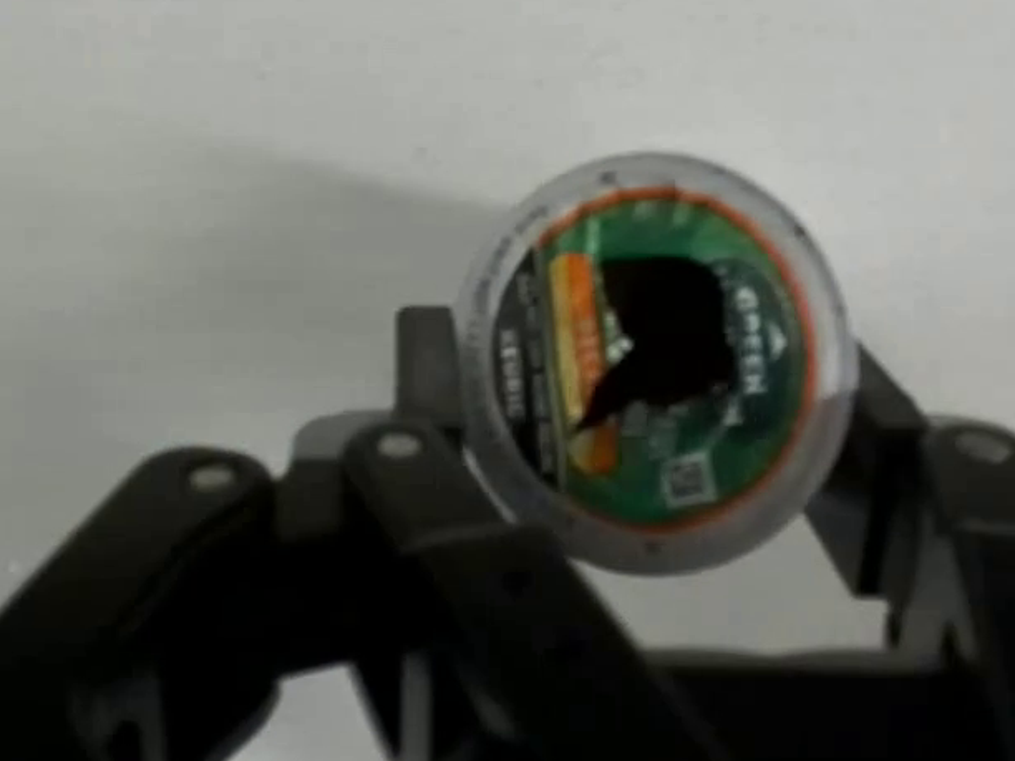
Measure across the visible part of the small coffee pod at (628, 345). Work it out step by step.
Physical size: about 4.8 cm
Endpoints: (492, 248), (820, 482)
Apparent size = sqrt((820 - 492)^2 + (482 - 248)^2) = 403 px
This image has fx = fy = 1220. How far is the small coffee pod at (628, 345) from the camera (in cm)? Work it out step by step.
Depth = focal length * physical size / apparent size = 1220 * 4.8 / 403 = 14.5 cm
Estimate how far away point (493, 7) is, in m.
0.193
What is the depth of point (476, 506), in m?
0.113
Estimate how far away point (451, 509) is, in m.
0.111
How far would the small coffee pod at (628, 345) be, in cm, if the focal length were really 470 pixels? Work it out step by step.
Depth = focal length * physical size / apparent size = 470 * 4.8 / 403 = 5.6 cm
